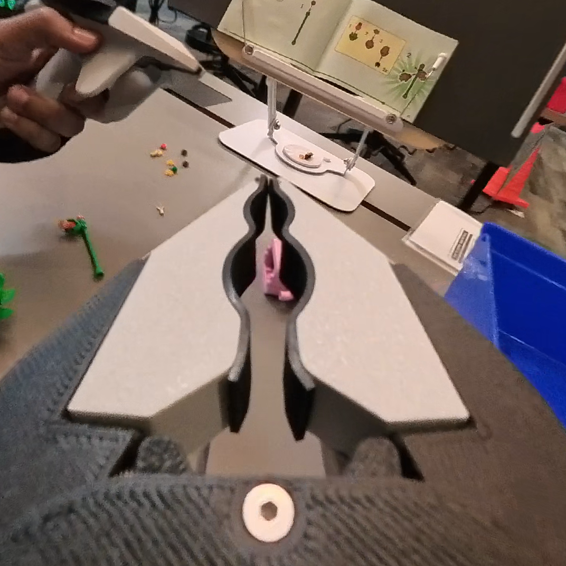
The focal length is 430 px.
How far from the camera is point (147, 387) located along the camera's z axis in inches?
2.78

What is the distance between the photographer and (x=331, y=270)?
94mm

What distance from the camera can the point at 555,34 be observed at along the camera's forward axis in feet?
1.41

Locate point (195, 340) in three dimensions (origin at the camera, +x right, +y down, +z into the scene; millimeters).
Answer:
(-16, 9, 78)

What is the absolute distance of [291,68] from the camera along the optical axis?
46.6 cm

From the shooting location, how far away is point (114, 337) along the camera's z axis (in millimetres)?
78

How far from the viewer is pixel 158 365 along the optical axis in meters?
0.07

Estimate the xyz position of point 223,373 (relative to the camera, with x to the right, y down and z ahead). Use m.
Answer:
(-0.010, 0.014, 0.073)

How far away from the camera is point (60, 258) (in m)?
0.33

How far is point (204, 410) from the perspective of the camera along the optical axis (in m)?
0.07

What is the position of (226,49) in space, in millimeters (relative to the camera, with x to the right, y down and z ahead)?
(-74, -297, 498)

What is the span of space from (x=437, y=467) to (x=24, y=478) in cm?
5.5

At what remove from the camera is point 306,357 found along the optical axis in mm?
76
